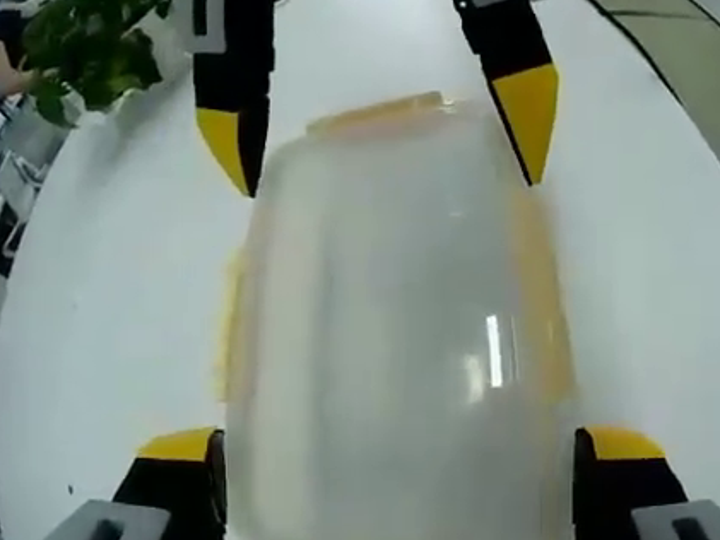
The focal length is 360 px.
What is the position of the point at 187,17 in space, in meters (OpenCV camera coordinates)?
(-0.066, -0.087, 0.095)

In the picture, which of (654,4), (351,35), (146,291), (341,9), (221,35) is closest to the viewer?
(221,35)

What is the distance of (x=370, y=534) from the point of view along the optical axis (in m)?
0.14

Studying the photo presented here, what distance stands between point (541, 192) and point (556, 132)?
5.0 cm

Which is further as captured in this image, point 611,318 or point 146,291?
point 146,291

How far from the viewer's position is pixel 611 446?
0.243ft

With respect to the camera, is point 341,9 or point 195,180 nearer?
point 195,180

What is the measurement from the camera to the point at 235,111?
4.87 inches

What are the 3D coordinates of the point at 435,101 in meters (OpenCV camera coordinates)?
(0.051, -0.123, 0.240)

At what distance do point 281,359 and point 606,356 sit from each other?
168 millimetres

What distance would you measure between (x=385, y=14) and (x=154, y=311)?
0.37 m

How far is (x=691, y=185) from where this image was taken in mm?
142

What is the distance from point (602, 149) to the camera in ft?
0.57

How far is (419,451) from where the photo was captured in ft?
0.48

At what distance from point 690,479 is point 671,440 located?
1.01 inches

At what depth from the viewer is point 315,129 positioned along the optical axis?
0.27m

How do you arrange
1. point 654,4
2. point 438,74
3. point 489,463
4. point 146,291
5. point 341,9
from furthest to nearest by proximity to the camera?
point 654,4
point 341,9
point 146,291
point 438,74
point 489,463

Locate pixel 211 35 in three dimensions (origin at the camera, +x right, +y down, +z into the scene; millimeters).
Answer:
(-56, -80, 99)

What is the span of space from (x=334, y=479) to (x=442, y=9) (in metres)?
0.41

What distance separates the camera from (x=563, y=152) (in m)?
0.18

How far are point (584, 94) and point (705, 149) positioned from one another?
96mm

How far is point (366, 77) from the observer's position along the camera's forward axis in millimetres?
283

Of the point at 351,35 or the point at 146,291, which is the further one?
the point at 351,35
